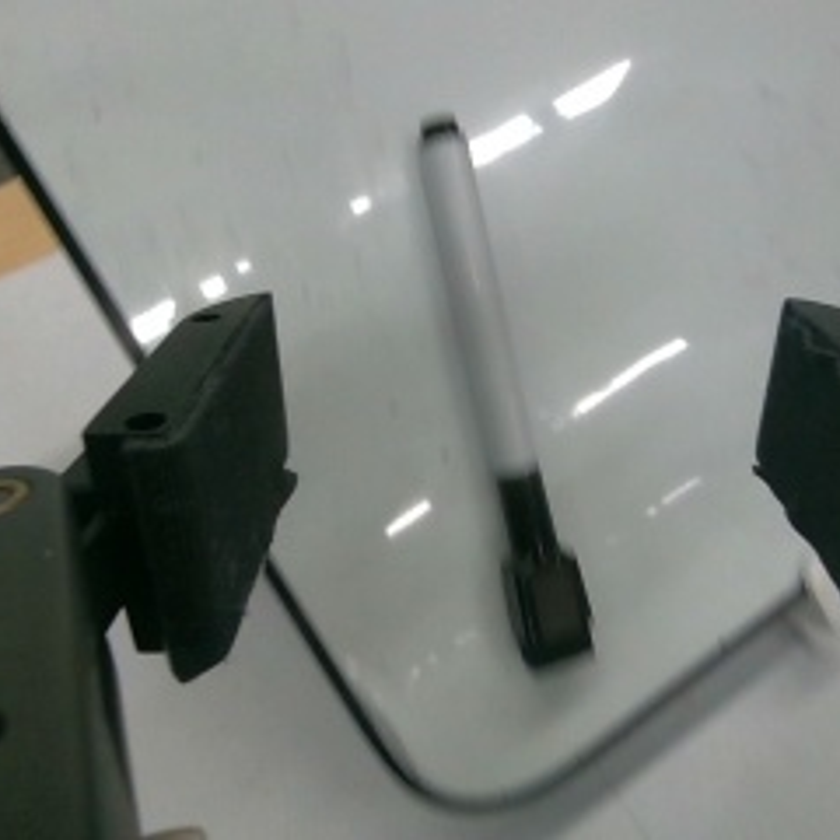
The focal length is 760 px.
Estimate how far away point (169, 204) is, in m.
0.147
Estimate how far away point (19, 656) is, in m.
0.056
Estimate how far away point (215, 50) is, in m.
0.149
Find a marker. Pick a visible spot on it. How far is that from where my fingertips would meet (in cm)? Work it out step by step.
Where the fingertips would meet: pixel (513, 387), depth ~ 10.8 cm
Marker: pixel (547, 607), depth ~ 16.2 cm
Ahead = object depth - fingertip depth = 16.2 - 10.8 = 5.4 cm
Right of the fingertips ~ 1.0 cm
Down from the fingertips ~ 4.4 cm
Straight-line distance = sqrt(ahead**2 + right**2 + down**2) = sqrt(5.4**2 + 1.0**2 + 4.4**2) = 7.0 cm
